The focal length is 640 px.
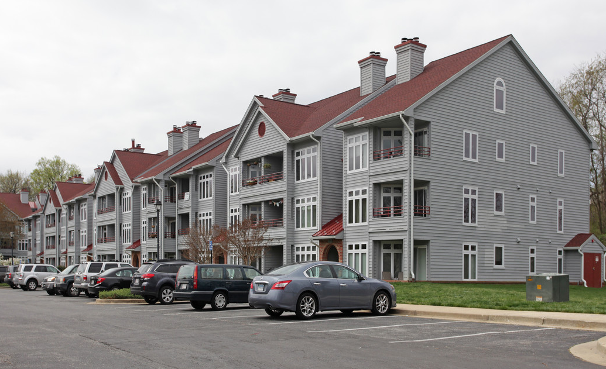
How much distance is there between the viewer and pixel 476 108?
3453 cm

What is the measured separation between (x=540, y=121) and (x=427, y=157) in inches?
391

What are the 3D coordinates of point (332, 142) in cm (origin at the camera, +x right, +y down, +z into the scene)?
(172, -240, 3719)

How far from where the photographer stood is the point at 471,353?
10368mm

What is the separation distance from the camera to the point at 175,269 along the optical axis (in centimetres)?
2478

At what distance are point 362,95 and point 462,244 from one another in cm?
1138

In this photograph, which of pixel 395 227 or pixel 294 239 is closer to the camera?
pixel 395 227

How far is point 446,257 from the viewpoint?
32326 millimetres

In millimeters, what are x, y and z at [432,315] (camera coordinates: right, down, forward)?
(3449, 3495, 17121)

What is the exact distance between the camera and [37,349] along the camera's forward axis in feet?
38.1

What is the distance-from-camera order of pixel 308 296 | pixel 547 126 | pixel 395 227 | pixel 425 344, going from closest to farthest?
pixel 425 344 → pixel 308 296 → pixel 395 227 → pixel 547 126

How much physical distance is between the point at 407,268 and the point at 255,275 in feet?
37.5

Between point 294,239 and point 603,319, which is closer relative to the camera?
point 603,319

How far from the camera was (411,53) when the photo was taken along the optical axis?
1459 inches

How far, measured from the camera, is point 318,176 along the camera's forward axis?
3680 centimetres

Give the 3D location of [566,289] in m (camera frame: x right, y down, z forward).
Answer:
(7.95, 3.18, 19.29)

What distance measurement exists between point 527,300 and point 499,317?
451 centimetres

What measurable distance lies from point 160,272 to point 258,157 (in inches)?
733

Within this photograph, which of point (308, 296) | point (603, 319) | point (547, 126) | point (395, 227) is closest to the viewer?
point (603, 319)

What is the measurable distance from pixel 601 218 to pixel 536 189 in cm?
1763

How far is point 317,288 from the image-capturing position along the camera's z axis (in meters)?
16.5

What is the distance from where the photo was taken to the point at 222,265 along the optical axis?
70.4 ft
